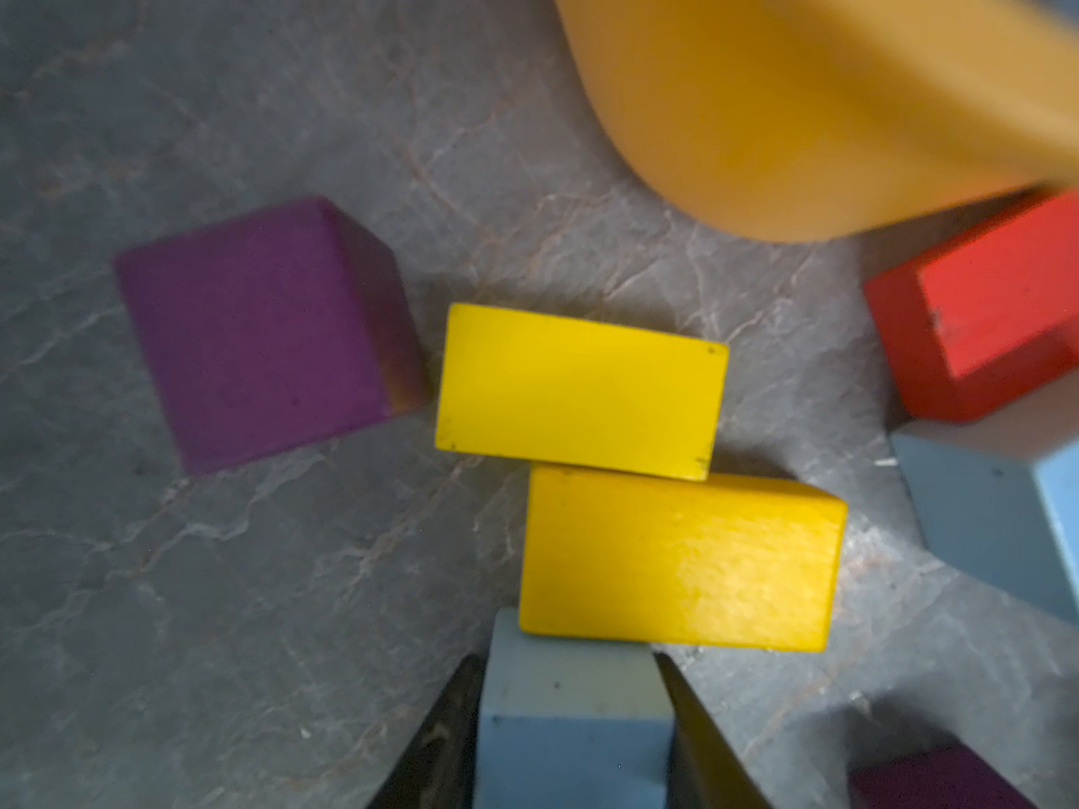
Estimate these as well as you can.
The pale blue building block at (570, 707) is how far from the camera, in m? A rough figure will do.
0.07 metres.
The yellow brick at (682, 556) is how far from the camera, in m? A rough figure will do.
0.08 metres.
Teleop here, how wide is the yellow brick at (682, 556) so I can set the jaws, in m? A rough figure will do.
0.03 metres.
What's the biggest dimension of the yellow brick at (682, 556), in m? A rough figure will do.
0.06 metres.
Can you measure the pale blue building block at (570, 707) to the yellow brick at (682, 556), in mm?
30 millimetres.
